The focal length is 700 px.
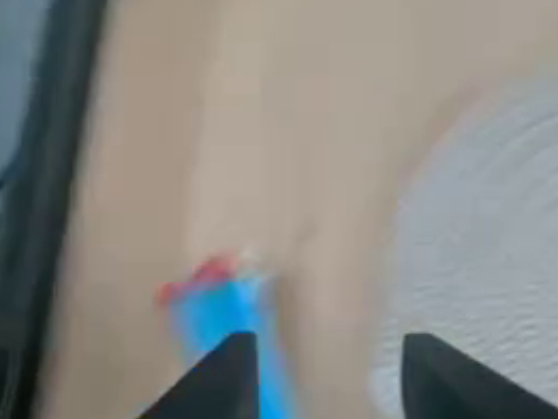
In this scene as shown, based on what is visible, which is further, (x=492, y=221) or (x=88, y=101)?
(x=88, y=101)

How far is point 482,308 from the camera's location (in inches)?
9.22

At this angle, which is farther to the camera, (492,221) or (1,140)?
(1,140)

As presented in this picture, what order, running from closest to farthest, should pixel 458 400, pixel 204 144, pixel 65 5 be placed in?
pixel 458 400 < pixel 204 144 < pixel 65 5

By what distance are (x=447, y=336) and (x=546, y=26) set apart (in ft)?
0.415

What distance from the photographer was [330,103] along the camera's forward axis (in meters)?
0.271

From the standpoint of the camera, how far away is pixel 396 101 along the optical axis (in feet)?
0.881

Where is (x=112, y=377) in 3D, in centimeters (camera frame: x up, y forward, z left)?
(-6.0, 24.5, 6.0)

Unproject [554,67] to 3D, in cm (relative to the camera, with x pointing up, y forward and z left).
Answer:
(5.2, 26.0, -10.0)

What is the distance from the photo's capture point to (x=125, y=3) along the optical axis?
0.298m

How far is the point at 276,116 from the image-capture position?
0.891ft

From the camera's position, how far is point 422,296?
23.8cm

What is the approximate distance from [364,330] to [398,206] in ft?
0.152

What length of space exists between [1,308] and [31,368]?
25 mm

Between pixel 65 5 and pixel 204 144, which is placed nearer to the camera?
pixel 204 144

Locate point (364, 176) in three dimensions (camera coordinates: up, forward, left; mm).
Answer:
(12, 259, -31)

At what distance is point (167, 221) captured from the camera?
262mm

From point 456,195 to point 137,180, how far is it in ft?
0.391

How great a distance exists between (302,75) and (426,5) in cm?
5.6

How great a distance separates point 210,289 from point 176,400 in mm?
163

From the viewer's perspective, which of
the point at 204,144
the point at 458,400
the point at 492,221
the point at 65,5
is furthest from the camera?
the point at 65,5

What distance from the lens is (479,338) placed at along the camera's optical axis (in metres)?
0.231

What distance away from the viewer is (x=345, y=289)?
0.805 ft
